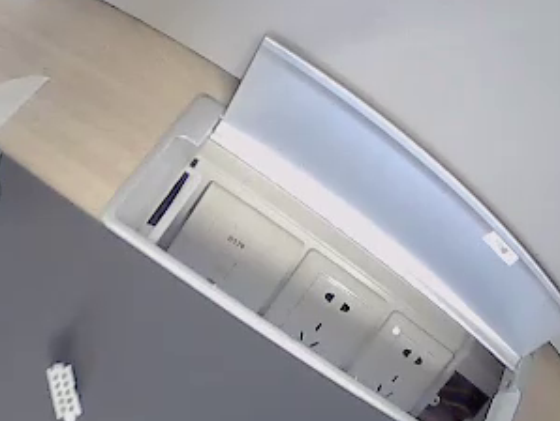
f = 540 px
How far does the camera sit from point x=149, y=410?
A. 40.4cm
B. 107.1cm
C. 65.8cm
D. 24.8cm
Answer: D.
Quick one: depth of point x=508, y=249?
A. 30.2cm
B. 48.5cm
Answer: A.
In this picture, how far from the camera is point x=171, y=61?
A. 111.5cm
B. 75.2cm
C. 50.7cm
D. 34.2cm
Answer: D.
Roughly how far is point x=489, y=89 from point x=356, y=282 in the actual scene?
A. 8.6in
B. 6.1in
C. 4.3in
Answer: A.
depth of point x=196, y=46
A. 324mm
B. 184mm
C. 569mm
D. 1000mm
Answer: A.
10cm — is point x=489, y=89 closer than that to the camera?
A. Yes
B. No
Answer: B.
